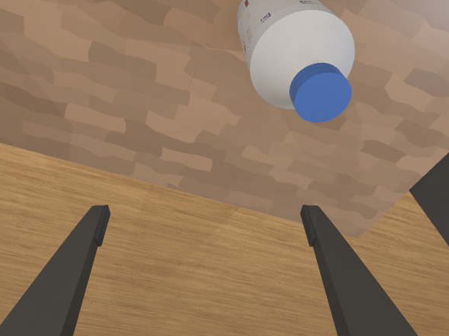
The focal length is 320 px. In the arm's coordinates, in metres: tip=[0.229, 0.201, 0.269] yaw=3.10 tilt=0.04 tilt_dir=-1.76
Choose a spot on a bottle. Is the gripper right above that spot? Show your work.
Bottle: pixel (295, 50)
Spot straight below the gripper: (204, 45)
Gap right in the image ≈ 0.051 m
Gap up in the image ≈ 0.041 m
Image right, in the arm's axes = (cos(yaw), sin(yaw)) = (cos(3.10), sin(3.10)) = (-0.999, 0.042)
Image up, in the arm's axes = (-sin(yaw), cos(yaw)) = (-0.042, -0.999)
Move = gap right × image right + gap up × image up = 0.051 × (-0.999, 0.042) + 0.041 × (-0.042, -0.999) = (-0.053, -0.039) m
Target = tip + move = (0.229, 0.201) + (-0.053, -0.039) = (0.176, 0.162) m
Length of the move = √((-0.053)² + (-0.039)²) = 0.066 m
Lined up (within 0.02 m)? 0.066 ≥ 0.02, so no
